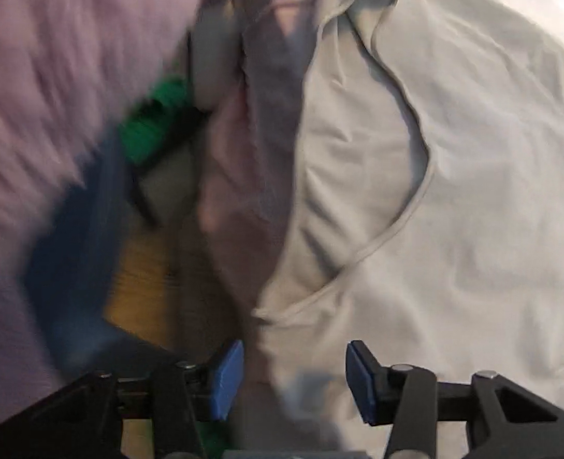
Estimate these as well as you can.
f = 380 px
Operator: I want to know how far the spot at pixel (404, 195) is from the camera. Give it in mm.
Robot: around 235 mm
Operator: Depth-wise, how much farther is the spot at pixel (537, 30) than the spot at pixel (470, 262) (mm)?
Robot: around 36 mm
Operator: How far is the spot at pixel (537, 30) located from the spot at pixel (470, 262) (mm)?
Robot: around 237 mm
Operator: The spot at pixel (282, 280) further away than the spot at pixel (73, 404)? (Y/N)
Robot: Y
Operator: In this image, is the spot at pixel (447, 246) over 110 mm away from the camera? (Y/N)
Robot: Y
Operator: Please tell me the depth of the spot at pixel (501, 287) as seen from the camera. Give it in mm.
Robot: around 227 mm
